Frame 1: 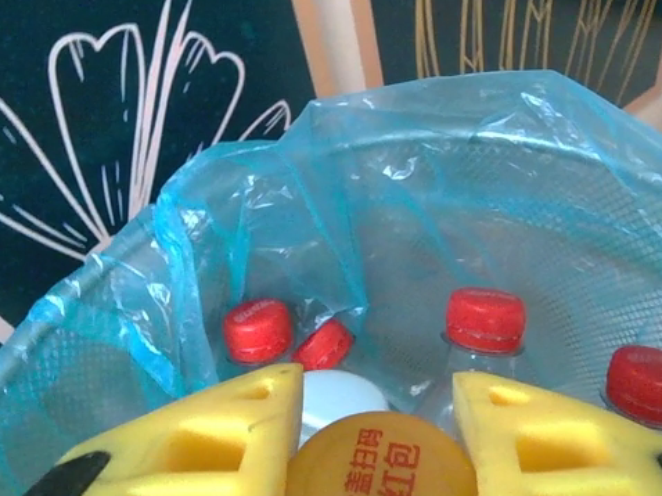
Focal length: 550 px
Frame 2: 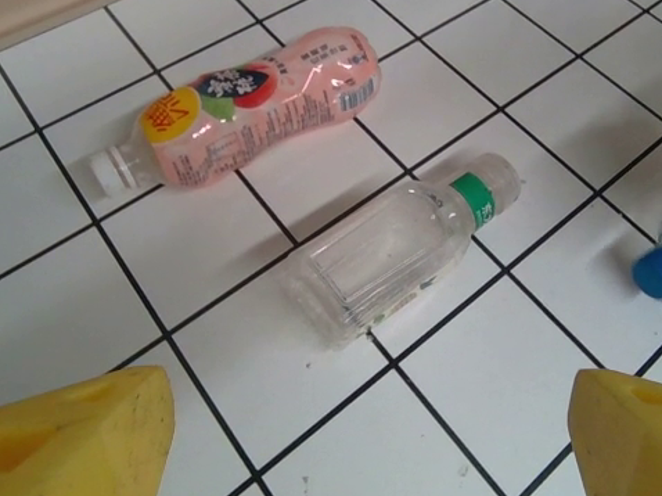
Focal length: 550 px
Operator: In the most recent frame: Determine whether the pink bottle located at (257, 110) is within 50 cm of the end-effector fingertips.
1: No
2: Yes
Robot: 2
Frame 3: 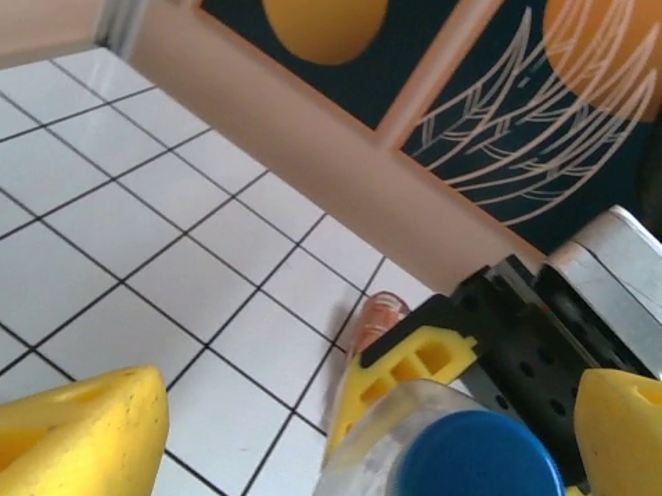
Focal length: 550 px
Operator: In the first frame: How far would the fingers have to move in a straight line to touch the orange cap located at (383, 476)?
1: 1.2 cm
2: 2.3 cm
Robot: 2
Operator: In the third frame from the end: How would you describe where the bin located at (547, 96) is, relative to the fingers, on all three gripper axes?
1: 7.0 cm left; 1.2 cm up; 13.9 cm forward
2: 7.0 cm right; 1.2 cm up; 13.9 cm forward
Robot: 2
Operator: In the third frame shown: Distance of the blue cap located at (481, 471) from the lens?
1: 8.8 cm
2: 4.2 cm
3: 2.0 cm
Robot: 1
